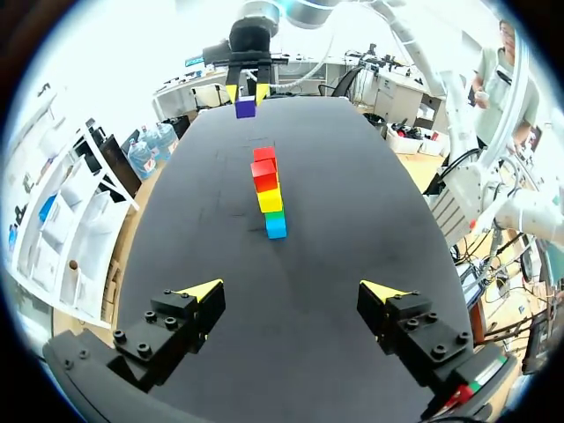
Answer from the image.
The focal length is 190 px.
From the image, the width of the red cube near column 263, row 169 is estimated at 1.1 in.
The vector from the yellow cube near column 269, row 198 to the red cube near column 263, row 169 has a length of 1.6 in.
